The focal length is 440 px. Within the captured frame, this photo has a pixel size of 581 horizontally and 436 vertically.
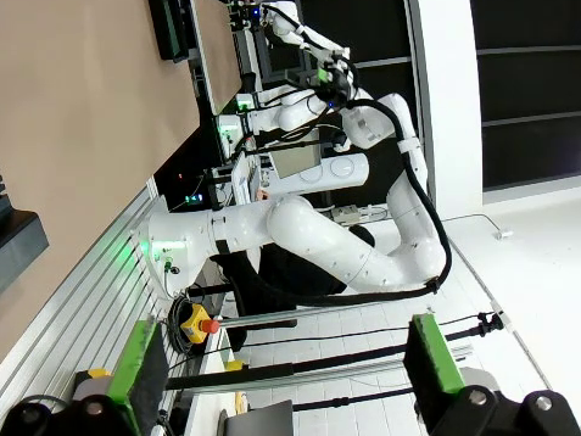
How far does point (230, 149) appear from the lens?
2145 mm

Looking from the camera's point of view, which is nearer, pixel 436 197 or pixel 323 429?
pixel 323 429

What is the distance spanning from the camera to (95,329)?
70.5 centimetres

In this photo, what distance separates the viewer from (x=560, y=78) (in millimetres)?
4735

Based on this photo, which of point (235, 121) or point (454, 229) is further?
point (454, 229)

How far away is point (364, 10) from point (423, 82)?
1046 mm

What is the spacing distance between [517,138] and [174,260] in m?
5.283

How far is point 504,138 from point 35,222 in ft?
18.686

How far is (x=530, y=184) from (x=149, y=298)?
18.400 feet

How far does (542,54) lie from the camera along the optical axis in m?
4.612

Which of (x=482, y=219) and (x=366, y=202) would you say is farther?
(x=366, y=202)

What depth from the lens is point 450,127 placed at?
15.562 feet

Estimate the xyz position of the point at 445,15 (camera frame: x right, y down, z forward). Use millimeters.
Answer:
(1667, -2164, 4189)

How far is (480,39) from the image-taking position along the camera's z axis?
4.573 m

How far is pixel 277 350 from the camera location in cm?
374.5

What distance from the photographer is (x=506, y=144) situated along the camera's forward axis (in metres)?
5.115

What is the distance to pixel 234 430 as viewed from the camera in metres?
1.098

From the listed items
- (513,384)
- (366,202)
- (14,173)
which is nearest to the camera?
(14,173)

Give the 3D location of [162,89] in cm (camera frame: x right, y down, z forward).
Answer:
(-25.4, -25.4, 82.6)

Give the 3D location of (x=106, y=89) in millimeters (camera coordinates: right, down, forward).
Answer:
(-257, -178, 562)

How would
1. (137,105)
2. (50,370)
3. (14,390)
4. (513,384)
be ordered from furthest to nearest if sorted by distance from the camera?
(513,384), (137,105), (50,370), (14,390)

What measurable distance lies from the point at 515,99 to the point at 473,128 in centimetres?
82.7

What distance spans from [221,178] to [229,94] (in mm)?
601
